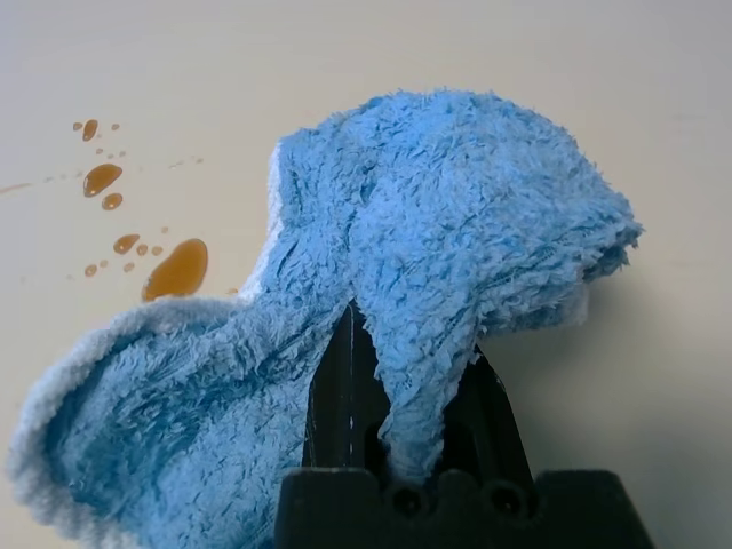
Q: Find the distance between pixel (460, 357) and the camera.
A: 7.8 cm
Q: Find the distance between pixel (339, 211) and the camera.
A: 10.0 cm
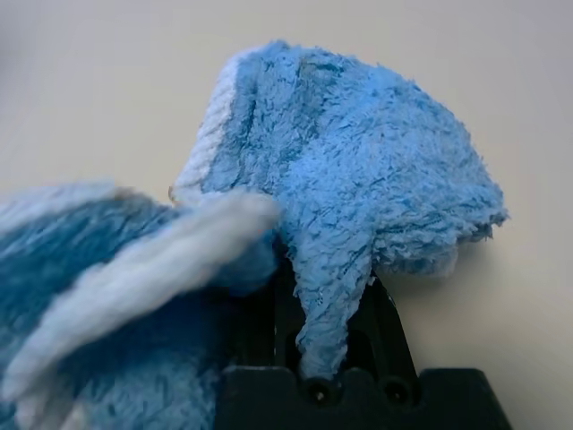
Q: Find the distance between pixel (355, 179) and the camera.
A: 8.8 cm
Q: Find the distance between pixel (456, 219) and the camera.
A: 8.6 cm
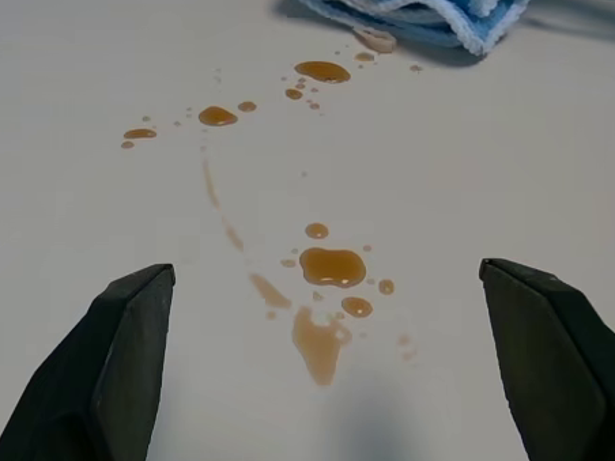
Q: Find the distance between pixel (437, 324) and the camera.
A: 21.8 cm
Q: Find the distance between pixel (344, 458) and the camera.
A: 17.4 cm
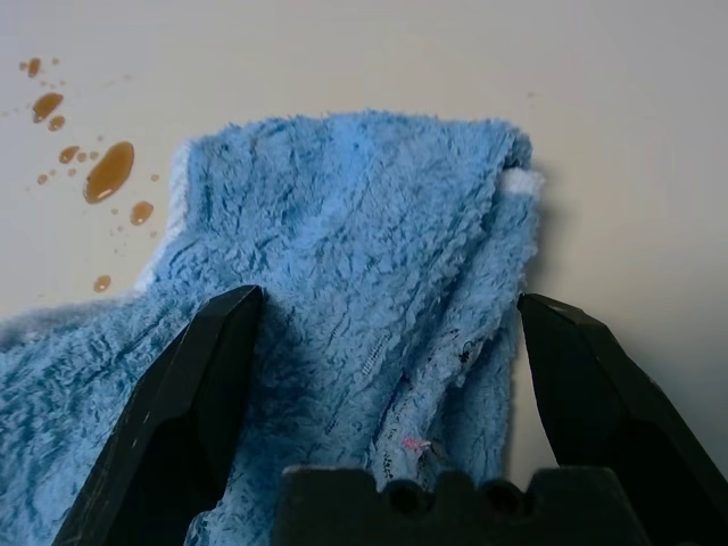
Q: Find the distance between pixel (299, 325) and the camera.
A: 11.7 cm
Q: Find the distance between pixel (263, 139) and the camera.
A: 14.3 cm
